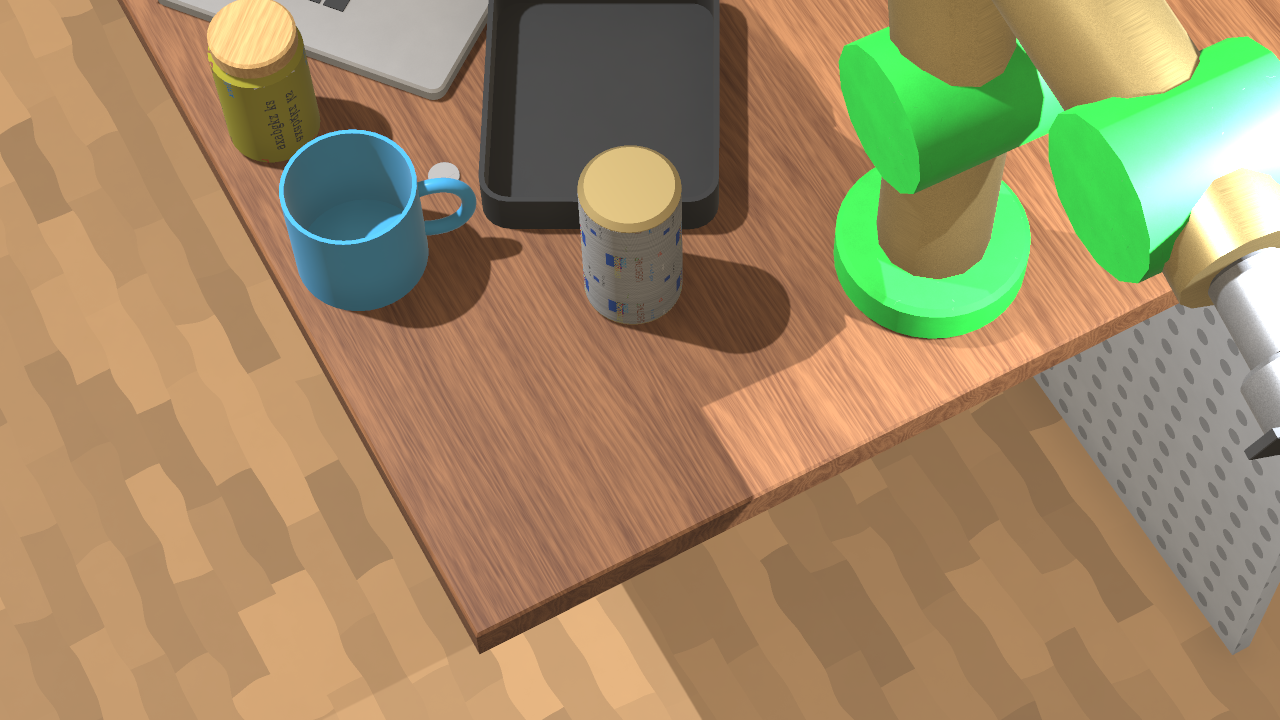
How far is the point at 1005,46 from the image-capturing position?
148.9 centimetres

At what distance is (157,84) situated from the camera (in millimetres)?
2874

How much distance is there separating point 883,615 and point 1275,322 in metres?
1.272

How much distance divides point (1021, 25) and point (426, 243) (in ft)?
1.670

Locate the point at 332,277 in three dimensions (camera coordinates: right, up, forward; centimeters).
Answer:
(-20.2, 5.4, 167.3)

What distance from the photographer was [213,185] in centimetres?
280.5

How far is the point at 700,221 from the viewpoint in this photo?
1.728 m

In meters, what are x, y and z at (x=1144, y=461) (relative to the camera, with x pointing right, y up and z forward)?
(0.495, -0.100, 2.494)

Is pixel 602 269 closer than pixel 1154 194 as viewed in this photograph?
No

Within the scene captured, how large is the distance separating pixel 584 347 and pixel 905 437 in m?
0.220

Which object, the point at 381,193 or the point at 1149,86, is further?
the point at 381,193

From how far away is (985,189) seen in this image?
159.3cm

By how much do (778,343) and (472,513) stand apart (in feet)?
0.769

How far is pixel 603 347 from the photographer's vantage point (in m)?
1.689

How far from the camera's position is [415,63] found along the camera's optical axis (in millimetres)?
1793

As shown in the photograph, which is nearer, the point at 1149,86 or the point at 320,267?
the point at 1149,86

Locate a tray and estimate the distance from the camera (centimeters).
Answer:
(596, 101), 178.4 centimeters

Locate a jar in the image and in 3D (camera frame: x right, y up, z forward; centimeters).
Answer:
[262, 79], at (-25.0, 18.6, 168.4)

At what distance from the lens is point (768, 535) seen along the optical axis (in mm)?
2581
